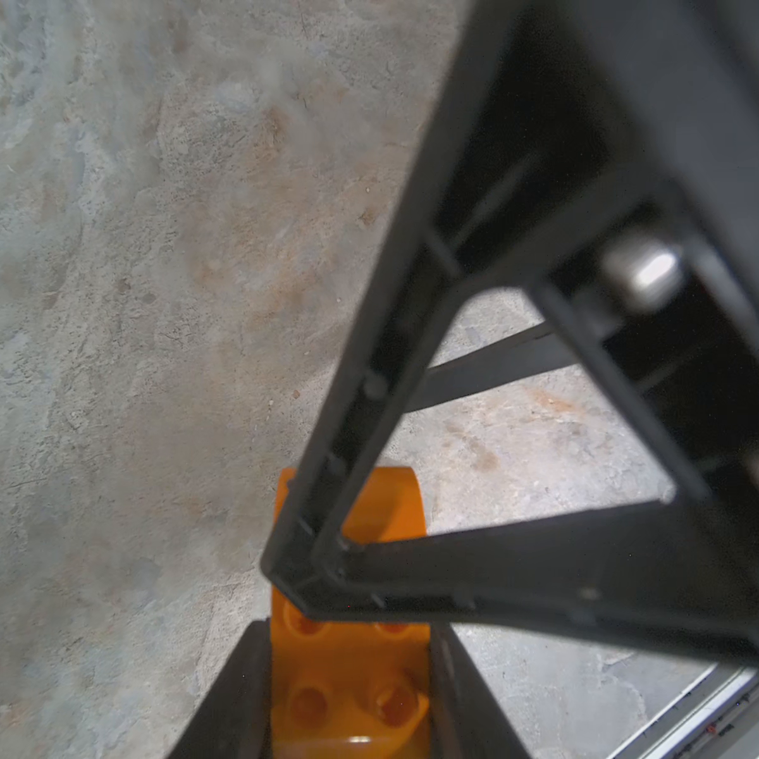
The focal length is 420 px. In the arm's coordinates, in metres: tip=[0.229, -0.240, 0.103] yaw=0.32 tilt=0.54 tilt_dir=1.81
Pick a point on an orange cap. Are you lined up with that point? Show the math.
Orange cap: at (350, 689)
Spot straight below the gripper: (357, 640)
Gap right in the picture ≈ -0.002 m
Gap up in the picture ≈ 0.001 m
Picture right, in the arm's axes = (cos(yaw), sin(yaw)) = (cos(0.32), sin(0.32)) = (0.949, 0.315)
Picture up, in the arm's axes = (-sin(yaw), cos(yaw)) = (-0.315, 0.949)
Move = gap right · picture right + gap up · picture up = -0.002 · (0.949, 0.315) + 0.001 · (-0.315, 0.949) = (-0.002, 0.000) m
Goal = tip + move = (0.229, -0.240) + (-0.002, 0.000) = (0.227, -0.240) m
Distance to move = √((-0.002)² + 0.000²) = 0.002 m
Lined up (within 0.02 m)? 0.002 < 0.02, so yes
